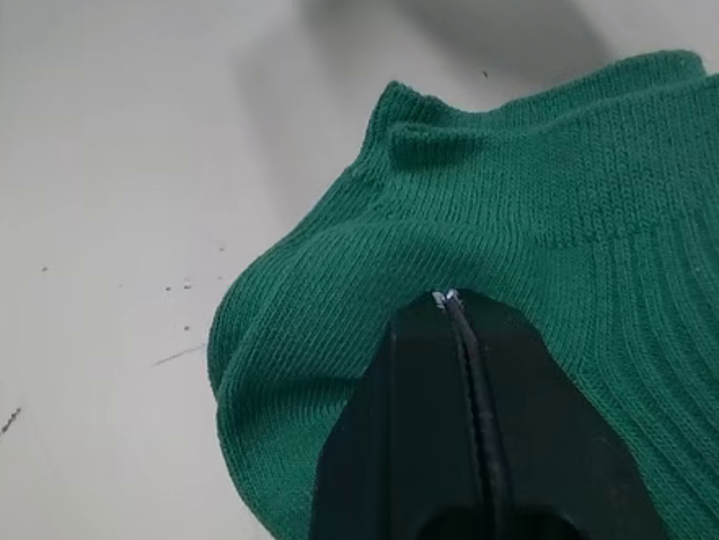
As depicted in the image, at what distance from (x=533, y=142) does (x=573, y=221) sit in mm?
17

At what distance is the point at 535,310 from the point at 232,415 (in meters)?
0.05

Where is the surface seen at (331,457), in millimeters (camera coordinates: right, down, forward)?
(-3, 19, 66)

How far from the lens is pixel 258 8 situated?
0.19 meters

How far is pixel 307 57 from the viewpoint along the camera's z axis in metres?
0.18

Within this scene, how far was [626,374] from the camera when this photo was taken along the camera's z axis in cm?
9.0

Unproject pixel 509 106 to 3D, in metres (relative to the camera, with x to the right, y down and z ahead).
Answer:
(0.030, -0.033, 0.126)

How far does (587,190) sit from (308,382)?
5.7cm

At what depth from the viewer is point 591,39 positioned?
0.14 meters

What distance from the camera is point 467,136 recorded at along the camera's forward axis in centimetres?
11.7

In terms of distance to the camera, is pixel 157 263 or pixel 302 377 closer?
pixel 302 377

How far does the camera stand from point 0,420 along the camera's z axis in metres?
0.14

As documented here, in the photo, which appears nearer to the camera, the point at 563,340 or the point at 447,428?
the point at 447,428

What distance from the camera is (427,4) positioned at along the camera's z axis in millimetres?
175

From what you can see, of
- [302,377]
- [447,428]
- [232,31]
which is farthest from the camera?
[232,31]

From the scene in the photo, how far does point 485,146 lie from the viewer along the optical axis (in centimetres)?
11.8

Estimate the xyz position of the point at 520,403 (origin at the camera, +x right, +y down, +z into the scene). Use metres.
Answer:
(0.017, 0.014, 0.066)

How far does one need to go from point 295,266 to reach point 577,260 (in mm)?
47

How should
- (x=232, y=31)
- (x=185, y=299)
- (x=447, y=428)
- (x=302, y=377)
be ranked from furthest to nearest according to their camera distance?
(x=232, y=31) > (x=185, y=299) > (x=302, y=377) > (x=447, y=428)

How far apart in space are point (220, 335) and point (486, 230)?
0.05 m

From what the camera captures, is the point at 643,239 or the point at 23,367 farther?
the point at 23,367

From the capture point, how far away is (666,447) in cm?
8.1

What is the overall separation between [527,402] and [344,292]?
37 millimetres
